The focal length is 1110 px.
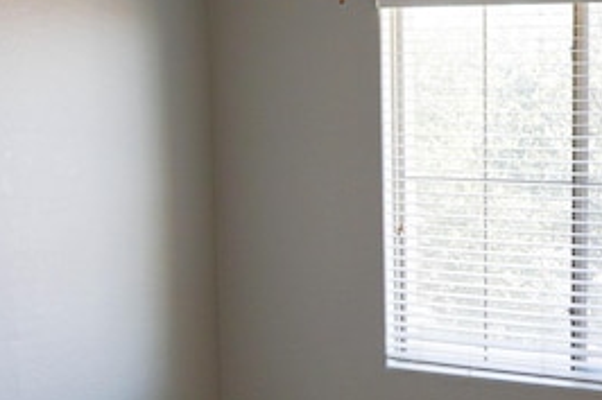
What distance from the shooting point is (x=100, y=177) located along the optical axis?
13.2ft

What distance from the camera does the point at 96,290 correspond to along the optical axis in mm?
4039

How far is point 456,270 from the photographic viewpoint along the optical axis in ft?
13.7

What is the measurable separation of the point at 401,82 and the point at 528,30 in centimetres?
54

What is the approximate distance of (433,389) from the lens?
4203mm

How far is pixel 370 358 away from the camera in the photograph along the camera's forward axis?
4.33m

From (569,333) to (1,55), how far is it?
2.16m

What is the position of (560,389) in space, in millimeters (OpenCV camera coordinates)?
(935, 688, 3940)

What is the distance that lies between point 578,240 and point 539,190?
0.74 feet

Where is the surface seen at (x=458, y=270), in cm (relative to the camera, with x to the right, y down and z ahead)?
(59, 27, 416)

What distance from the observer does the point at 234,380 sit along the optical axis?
4642 millimetres

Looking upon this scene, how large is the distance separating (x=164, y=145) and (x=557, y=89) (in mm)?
1511

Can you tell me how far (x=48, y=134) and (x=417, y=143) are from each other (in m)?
1.33

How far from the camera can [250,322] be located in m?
4.57

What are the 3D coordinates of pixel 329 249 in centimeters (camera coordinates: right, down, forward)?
(11, 20, 436)

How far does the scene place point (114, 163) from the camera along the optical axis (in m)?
4.09

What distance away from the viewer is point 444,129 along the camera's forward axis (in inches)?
162

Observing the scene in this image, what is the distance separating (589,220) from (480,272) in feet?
1.57
